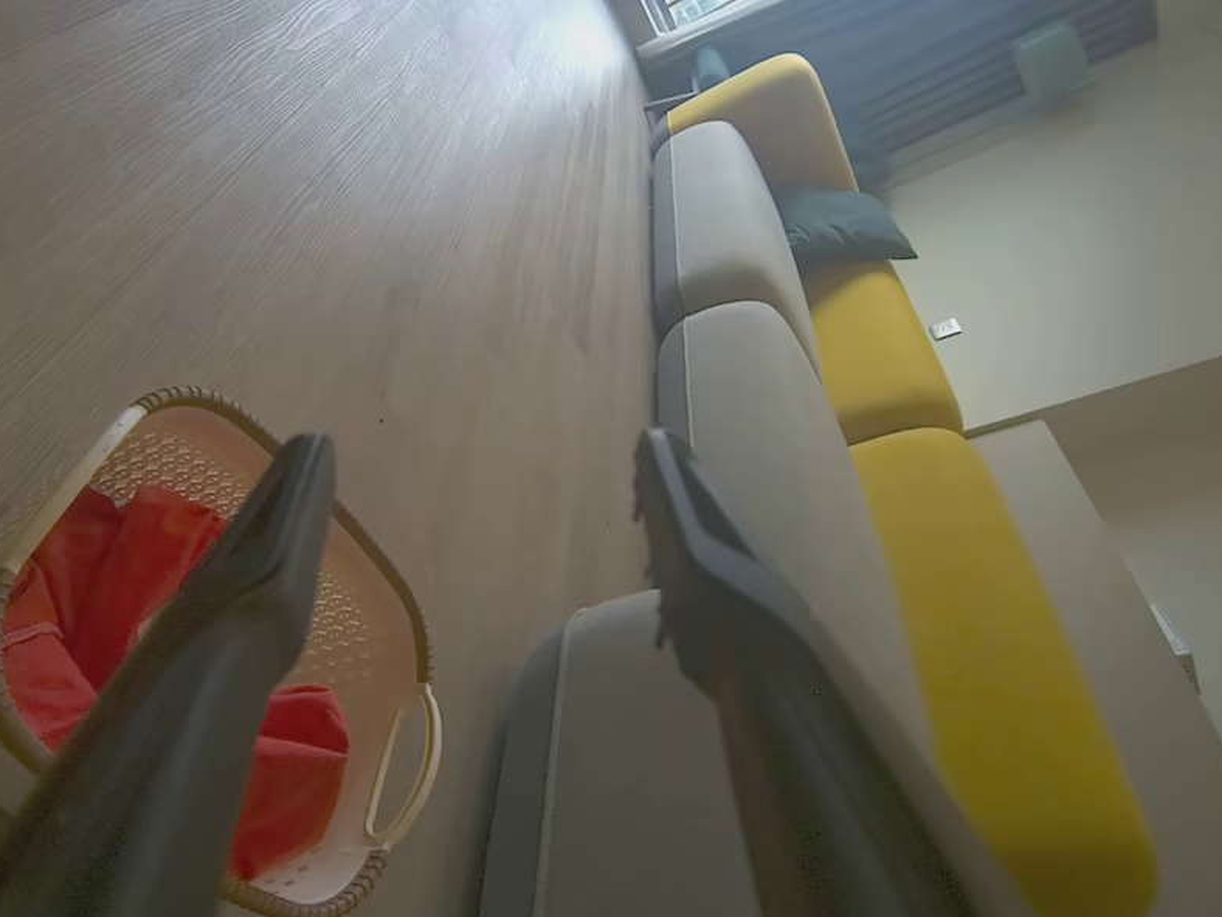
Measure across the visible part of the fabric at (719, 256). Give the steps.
True size ≈ 40.0 cm
Endpoints: (654, 272), (785, 242)
Size in the image = √((785 - 654)² + (272 - 242)²) = 134 px
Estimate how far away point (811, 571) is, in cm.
118.5
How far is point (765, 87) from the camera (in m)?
2.89
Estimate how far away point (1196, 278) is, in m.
2.40
